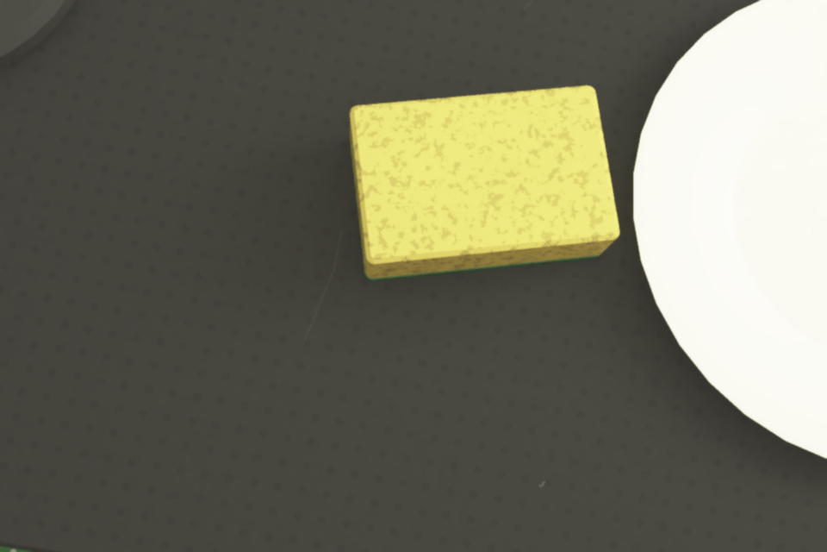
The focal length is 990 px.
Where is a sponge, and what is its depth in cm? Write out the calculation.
Position in the image: (481, 183)
Edge pixels: (356, 194), (607, 168)
Apparent size = √((607 - 356)² + (194 - 168)²) = 252 px
Real size ≈ 11.1 cm
Distance = focal length · real size / apparent size = 990 · 11.1 / 252 = 43.6 cm
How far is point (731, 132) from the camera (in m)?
0.473
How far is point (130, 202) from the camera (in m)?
0.453
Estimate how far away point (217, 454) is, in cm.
43.0
